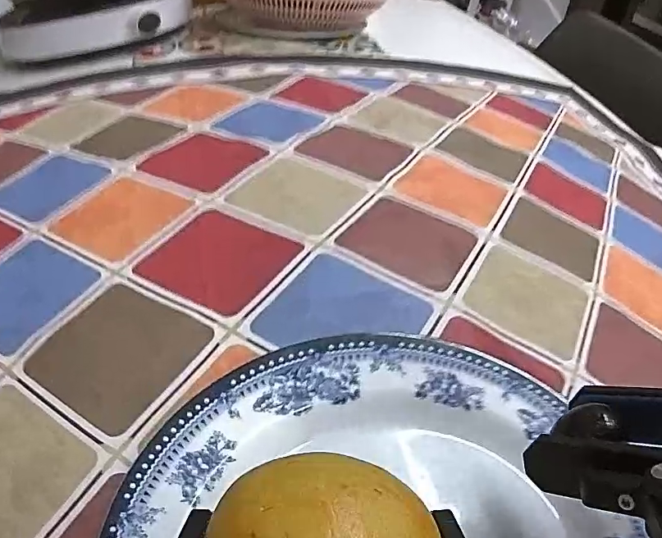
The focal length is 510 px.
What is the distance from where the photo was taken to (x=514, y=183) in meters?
0.37

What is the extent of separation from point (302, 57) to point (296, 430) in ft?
1.46

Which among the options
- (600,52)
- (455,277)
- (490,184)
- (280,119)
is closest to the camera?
(455,277)

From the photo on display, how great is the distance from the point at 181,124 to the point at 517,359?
295 millimetres

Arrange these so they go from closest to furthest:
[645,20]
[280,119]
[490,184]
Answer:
1. [490,184]
2. [280,119]
3. [645,20]

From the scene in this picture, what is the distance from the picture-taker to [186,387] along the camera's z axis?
0.20 m

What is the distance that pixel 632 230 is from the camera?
0.36 m

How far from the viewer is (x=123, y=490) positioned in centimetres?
14.8

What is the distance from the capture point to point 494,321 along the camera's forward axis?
0.25 meters

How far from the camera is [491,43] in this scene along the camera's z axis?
28.75 inches

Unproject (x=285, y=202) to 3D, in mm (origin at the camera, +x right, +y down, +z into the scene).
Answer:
(-27, -40, 303)

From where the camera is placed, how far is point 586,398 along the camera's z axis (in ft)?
0.48

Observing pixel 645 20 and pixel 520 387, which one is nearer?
pixel 520 387

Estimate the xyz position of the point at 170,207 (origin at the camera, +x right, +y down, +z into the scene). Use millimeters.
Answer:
(-94, -39, 290)

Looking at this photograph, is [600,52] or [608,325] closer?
[608,325]

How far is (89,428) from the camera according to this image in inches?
7.05

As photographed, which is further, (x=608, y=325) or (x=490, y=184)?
(x=490, y=184)

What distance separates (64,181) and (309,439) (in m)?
0.25

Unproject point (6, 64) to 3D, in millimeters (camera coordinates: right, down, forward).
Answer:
(-398, -290, 512)

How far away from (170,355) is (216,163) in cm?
16.3

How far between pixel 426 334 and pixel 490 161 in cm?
20.7

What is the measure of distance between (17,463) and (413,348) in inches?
6.80

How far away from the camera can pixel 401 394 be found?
0.652 feet
